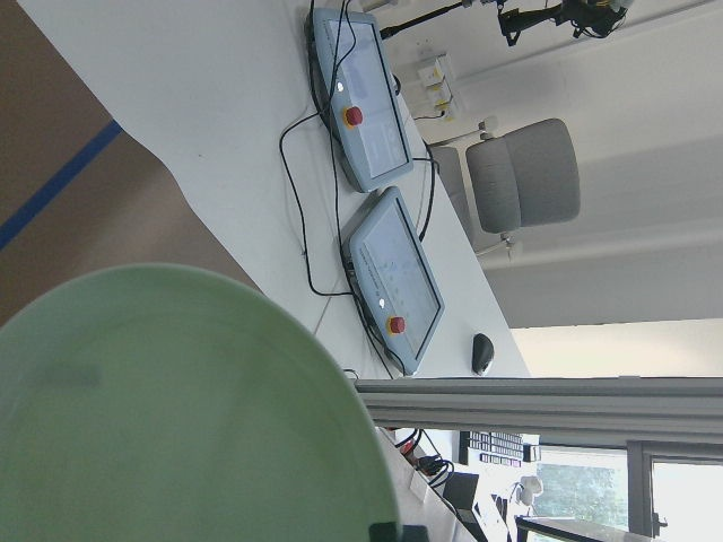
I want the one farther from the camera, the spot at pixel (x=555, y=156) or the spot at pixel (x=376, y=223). spot at pixel (x=555, y=156)
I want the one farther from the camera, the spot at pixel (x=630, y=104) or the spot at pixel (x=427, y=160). spot at pixel (x=630, y=104)
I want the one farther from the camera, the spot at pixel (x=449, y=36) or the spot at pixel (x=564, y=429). spot at pixel (x=449, y=36)
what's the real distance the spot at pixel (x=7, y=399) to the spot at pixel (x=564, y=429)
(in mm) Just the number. 456
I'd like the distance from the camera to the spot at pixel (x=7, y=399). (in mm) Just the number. 176
